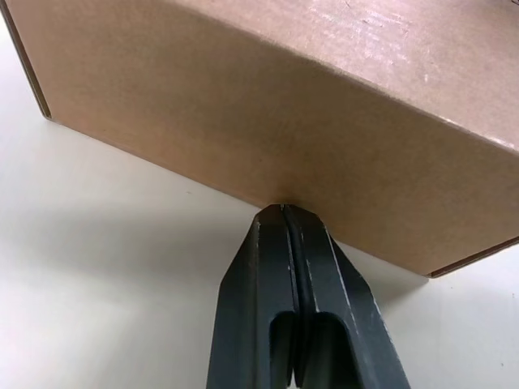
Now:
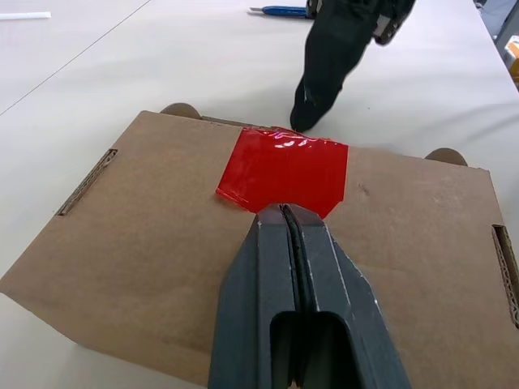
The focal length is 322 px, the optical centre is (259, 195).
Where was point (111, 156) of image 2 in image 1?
out of view
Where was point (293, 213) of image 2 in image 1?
on the gripper
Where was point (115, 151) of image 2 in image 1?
out of view
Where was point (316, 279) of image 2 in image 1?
on the gripper
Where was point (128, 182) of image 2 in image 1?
out of view
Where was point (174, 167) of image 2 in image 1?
out of view
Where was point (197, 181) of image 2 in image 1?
out of view
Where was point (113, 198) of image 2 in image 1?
out of view
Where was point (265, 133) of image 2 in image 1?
out of view
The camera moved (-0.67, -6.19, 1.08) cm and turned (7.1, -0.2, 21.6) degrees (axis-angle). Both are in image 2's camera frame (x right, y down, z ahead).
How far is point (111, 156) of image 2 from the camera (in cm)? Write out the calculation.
In image 1: out of view, so can't triangulate
Depth ≈ 12.9 cm
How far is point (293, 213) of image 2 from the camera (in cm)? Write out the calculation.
In image 1: it moves with the camera, so can't triangulate
Depth ≈ 8.1 cm
